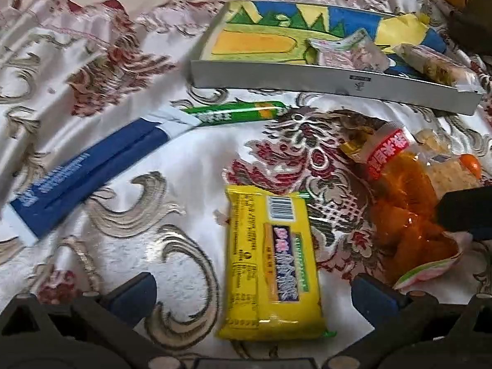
Of the two upright gridlines in a rule-of-thirds overlay, which one, left or right, is closer to the long blue flat packet at (86, 178)?
Answer:
Left
To make the long blue flat packet at (86, 178) bump the flat yellow plastic snack packet at (273, 266) by a sideways shove, should the shove go rightward or leftward, as the camera sees it?
Answer:
Rightward
In a coordinate system for this image where y increases upward, would the slim green stick packet at (235, 112) get a lower y value than the long blue flat packet at (86, 178)?
Answer:
No
